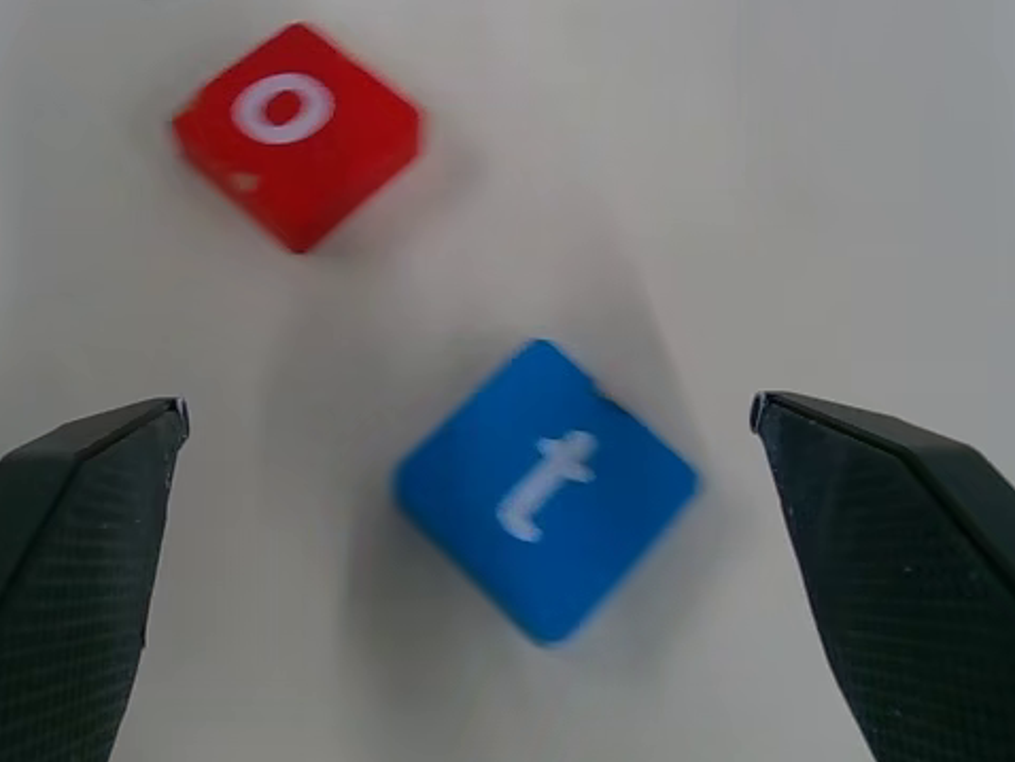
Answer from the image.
What's the camera's distance to the small blue square block at (x=540, y=487)? Use a full sentence.
Answer: Along the camera's viewing axis, the small blue square block at (x=540, y=487) is 118 mm out.
How wide is the small blue square block at (x=540, y=487) from the gripper's point of view? Use a full sentence.
Answer: From the image, the width of the small blue square block at (x=540, y=487) is estimated at 32 mm.
